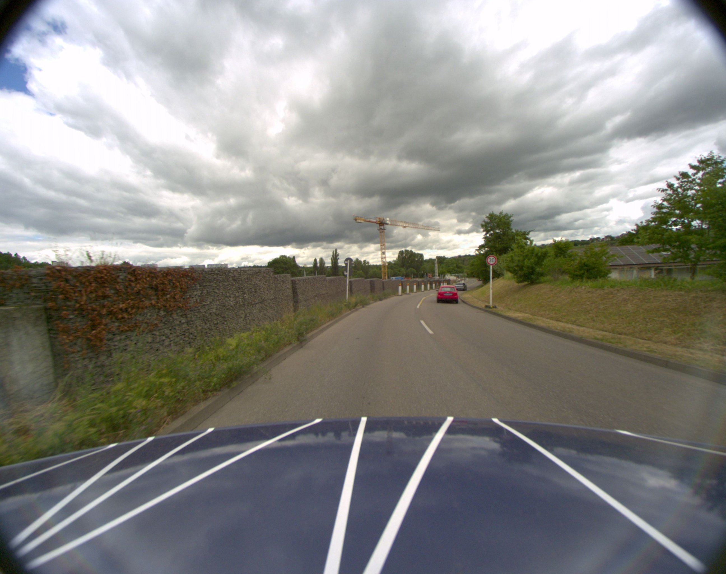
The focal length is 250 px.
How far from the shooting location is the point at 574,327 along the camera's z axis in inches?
351

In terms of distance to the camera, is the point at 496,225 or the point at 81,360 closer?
the point at 81,360

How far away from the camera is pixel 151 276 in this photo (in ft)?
14.0

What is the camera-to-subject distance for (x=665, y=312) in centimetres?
709

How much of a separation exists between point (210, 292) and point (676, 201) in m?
14.5

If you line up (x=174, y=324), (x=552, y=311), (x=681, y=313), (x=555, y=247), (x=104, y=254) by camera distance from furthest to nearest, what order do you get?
(x=555, y=247)
(x=552, y=311)
(x=681, y=313)
(x=174, y=324)
(x=104, y=254)

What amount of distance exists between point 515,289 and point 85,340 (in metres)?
21.1

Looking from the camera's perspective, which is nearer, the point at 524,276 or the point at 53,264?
the point at 53,264

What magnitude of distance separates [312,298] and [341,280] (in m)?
5.34

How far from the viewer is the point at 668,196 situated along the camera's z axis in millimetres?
8840

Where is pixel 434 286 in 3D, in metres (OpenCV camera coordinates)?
(14.46, -0.64, 53.04)

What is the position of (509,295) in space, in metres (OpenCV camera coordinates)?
(10.18, 0.43, 17.92)

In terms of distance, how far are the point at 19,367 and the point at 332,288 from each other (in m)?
12.8

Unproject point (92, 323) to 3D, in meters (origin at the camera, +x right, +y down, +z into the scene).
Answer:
(-3.46, 0.42, 3.24)

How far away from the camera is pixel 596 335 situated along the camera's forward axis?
7463 mm

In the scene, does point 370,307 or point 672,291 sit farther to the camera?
point 370,307

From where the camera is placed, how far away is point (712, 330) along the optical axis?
5.67 meters

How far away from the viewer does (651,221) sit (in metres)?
9.14

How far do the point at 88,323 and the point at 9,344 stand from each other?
61 cm

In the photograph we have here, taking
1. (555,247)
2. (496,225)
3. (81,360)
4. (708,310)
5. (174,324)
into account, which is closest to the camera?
(81,360)

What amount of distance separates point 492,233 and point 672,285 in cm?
4274

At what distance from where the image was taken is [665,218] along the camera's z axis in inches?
355

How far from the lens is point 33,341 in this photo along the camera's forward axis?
113 inches
